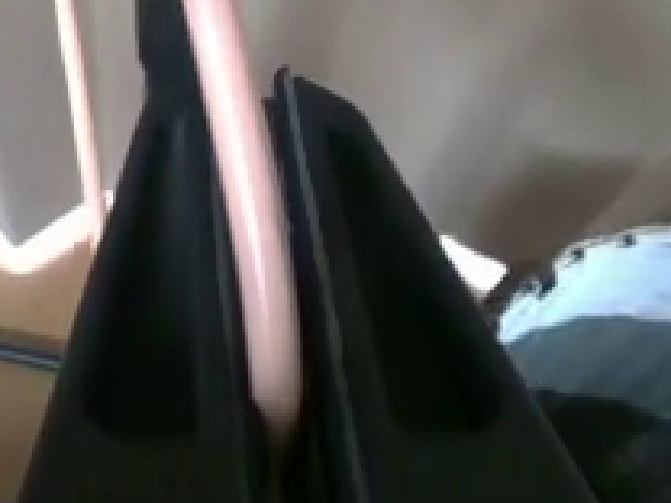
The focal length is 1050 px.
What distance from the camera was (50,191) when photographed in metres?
0.997

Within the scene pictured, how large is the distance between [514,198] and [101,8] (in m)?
0.435

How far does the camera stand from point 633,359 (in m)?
0.900

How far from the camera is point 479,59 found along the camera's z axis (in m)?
0.763

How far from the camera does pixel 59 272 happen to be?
1.088 meters

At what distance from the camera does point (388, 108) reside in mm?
825

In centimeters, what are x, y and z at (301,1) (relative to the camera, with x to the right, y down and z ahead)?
(-2.2, -16.5, 68.9)

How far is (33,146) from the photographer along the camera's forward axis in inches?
35.60

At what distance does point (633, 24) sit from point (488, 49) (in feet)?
0.311

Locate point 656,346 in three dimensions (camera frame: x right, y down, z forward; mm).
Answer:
(247, 72, 880)

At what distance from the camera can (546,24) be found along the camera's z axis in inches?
28.64

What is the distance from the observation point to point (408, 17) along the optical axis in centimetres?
70.3

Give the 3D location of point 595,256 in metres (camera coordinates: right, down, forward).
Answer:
(0.162, 0.001, 0.704)

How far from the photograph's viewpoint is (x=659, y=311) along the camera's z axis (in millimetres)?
821
